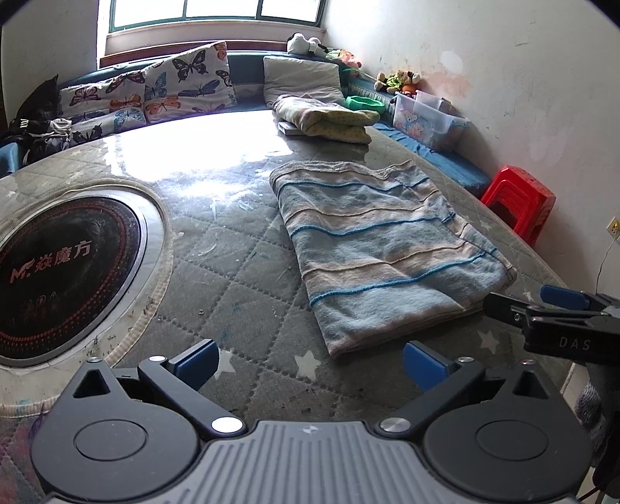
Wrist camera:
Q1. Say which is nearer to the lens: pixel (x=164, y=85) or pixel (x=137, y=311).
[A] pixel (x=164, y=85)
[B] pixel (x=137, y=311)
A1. B

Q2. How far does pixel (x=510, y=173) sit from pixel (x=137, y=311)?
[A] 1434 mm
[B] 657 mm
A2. A

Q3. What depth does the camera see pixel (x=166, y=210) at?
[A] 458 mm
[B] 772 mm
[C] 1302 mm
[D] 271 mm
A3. D

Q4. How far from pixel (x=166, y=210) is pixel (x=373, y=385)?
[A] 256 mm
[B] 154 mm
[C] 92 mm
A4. A

